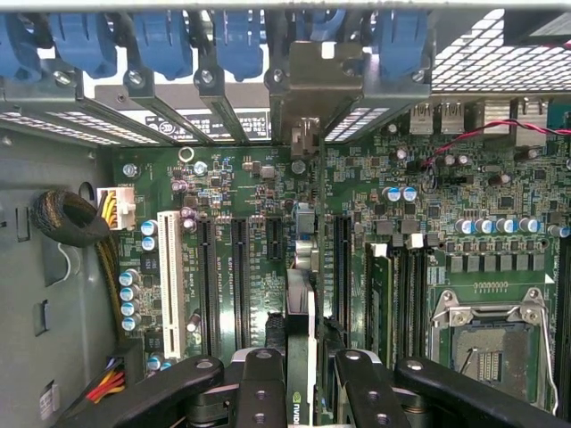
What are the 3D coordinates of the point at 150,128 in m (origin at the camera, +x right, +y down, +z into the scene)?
(-0.060, -0.040, 0.157)

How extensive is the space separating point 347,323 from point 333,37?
0.168 metres

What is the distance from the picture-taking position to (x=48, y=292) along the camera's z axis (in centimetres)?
15.9

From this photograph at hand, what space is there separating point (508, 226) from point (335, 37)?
0.181 metres

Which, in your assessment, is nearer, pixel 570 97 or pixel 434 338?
pixel 570 97

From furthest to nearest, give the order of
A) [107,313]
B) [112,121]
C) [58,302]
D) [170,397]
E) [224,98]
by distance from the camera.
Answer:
[107,313] → [58,302] → [112,121] → [224,98] → [170,397]

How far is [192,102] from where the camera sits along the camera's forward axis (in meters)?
0.116

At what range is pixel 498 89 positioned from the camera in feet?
0.561

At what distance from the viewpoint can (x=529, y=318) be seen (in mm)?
221

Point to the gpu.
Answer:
[302,286]

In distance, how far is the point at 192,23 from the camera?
9.0 cm

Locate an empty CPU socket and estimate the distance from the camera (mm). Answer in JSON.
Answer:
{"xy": [486, 343], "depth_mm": 222}

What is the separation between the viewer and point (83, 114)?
0.117 meters

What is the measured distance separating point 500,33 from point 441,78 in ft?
0.163

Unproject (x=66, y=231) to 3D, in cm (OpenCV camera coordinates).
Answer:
(-9.4, 0.6, 15.0)

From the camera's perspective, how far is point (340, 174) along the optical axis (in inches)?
8.36

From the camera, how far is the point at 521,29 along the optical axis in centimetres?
8.0

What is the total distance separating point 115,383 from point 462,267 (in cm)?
21.3

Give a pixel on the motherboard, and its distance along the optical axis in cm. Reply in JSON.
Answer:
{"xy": [232, 178], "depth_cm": 21.1}

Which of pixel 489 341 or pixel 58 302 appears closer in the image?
pixel 58 302
